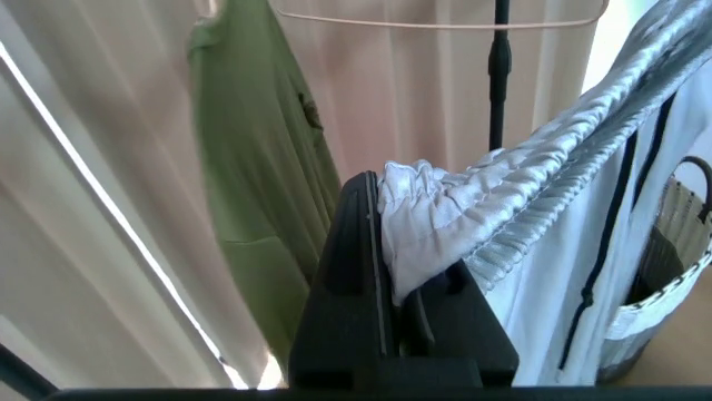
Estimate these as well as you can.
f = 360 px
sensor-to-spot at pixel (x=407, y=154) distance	91 cm
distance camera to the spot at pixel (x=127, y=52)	55 cm
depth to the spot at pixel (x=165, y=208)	67 cm
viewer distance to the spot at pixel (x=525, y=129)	102 cm
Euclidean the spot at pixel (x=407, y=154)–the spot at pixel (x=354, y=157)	15 cm
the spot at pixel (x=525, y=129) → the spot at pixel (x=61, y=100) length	104 cm
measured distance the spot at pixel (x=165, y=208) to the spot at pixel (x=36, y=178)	19 cm
